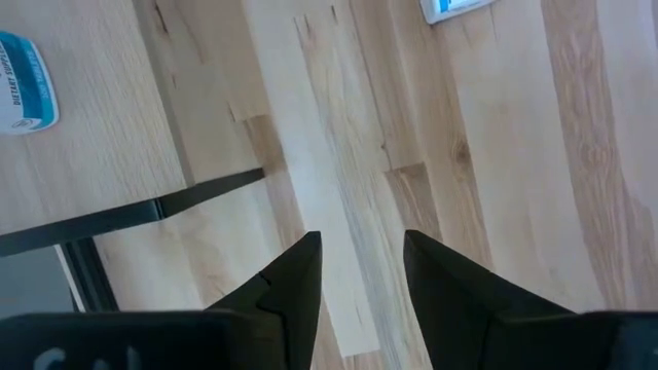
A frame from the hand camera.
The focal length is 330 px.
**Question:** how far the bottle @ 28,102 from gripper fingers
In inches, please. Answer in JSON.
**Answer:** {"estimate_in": 7.4}

